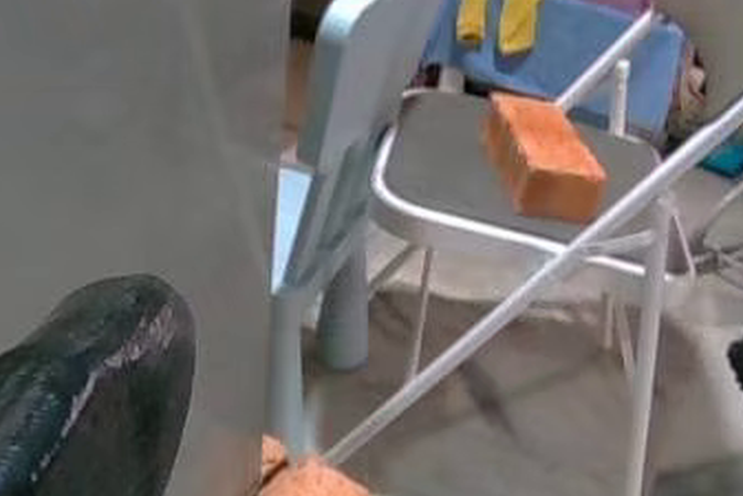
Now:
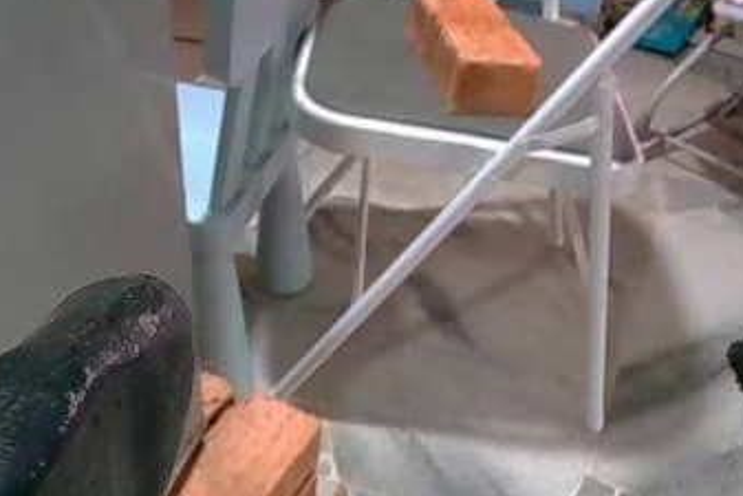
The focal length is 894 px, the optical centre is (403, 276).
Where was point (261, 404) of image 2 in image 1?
[313, 469]
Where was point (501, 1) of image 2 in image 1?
[571, 113]
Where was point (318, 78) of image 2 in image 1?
[396, 171]
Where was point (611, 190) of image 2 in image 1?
[662, 300]
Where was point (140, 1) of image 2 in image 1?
[261, 94]
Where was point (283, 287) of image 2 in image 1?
[340, 362]
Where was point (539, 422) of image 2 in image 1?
out of view
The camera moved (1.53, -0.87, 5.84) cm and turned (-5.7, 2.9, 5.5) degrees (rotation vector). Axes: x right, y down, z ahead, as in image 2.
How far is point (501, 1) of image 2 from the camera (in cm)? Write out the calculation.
In image 1: (571, 113)
Lens distortion: small
With the camera's turn undone = (571, 113) rotated by (5.7, -2.9, -5.5) degrees = (507, 7)
Disparity in x = 507 − 501 = 6 px, too small to triangulate
Depth by eye ≈ 179.8 cm
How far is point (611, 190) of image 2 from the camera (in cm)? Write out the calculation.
In image 1: (662, 300)
Lens distortion: small
With the camera's turn undone = (662, 300) rotated by (5.7, -2.9, -5.5) degrees = (611, 189)
Disparity in y = 189 − 190 = -1 px, too small to triangulate
Depth by eye ≈ 93.9 cm
